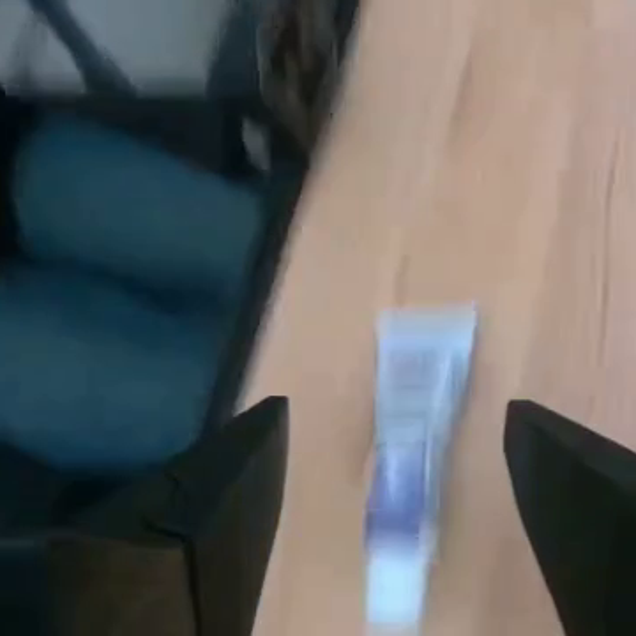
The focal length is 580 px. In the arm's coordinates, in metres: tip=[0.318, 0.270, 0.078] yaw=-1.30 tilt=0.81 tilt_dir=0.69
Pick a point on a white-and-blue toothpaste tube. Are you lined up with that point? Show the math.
White-and-blue toothpaste tube: at (410, 449)
Spot straight below the gripper: (496, 470)
Error right in the image ≈ -0.022 m
Error up in the image ≈ 0.005 m
Image right, in the arm's axes = (cos(yaw), sin(yaw)) = (cos(-1.30), sin(-1.30)) = (0.267, -0.964)
Image up, in the arm's axes = (-sin(yaw), cos(yaw)) = (0.964, 0.267)
Move = error right × image right + error up × image up = -0.022 × (0.267, -0.964) + 0.005 × (0.964, 0.267) = (-0.001, 0.023) m
Target = tip + move = (0.318, 0.270) + (-0.001, 0.023) = (0.317, 0.293) m
Length of the move = √((-0.001)² + 0.023²) = 0.023 m
Lined up (within 0.02 m)? 0.023 ≥ 0.02, so no
